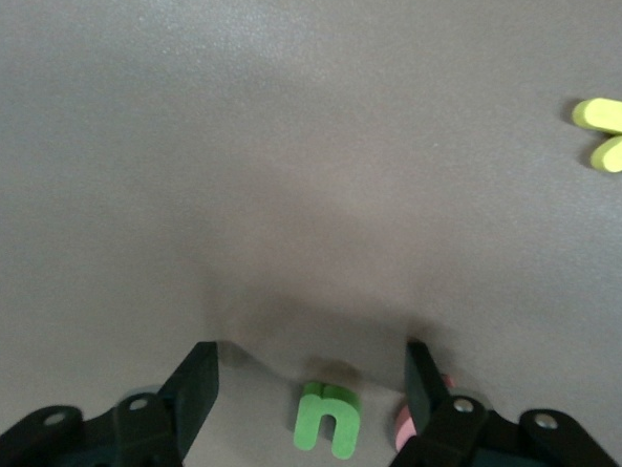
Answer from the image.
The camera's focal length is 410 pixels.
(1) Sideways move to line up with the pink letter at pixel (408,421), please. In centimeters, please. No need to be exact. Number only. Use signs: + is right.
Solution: 4
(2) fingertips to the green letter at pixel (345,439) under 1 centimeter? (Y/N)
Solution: N
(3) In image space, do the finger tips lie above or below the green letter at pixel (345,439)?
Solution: above
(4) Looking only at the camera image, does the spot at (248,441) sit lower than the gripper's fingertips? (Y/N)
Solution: Y
